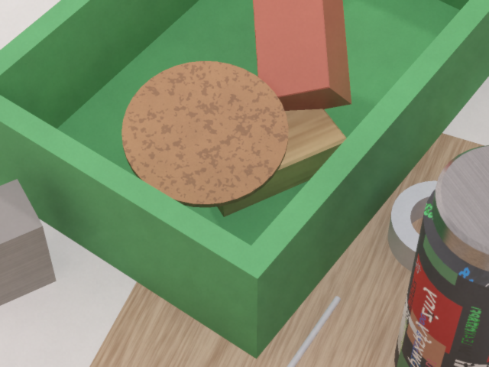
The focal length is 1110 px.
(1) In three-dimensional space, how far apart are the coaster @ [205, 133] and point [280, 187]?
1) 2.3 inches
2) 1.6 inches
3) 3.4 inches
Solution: 1
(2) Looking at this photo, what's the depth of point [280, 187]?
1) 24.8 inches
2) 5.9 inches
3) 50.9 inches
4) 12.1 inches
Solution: 1
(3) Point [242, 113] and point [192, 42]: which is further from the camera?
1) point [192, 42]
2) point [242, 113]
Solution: 1
